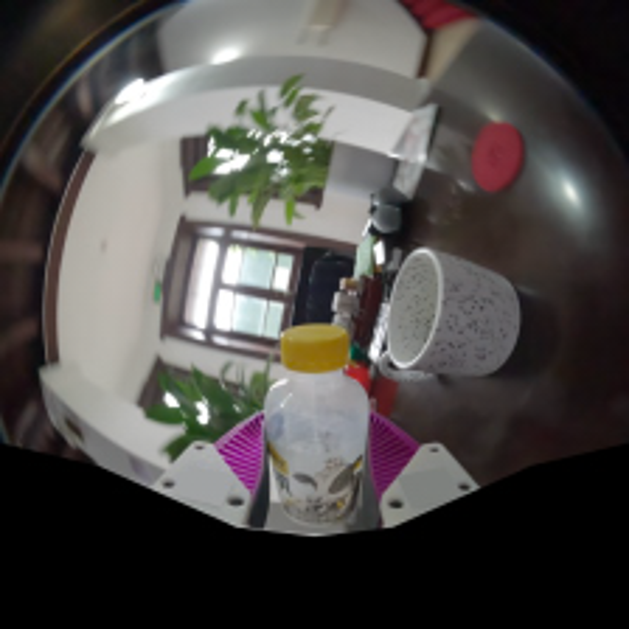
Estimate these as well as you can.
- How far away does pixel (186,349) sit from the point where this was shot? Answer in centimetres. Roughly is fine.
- 332 cm or so.
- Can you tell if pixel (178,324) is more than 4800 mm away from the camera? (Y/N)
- N.
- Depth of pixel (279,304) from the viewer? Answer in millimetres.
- The camera is 3704 mm from pixel (279,304).
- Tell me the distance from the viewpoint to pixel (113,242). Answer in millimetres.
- Roughly 2161 mm from the viewpoint.
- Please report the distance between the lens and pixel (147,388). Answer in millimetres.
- The depth is 2926 mm.
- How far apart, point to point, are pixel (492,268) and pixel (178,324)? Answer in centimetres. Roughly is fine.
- Roughly 409 cm in a straight line.
